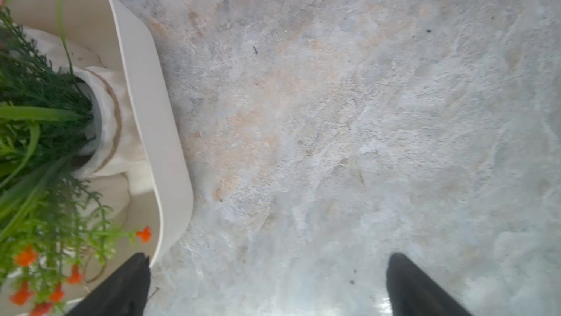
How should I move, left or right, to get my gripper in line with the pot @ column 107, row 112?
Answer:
Left.
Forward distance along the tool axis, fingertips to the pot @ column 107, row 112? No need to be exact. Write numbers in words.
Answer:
Twelve centimetres.
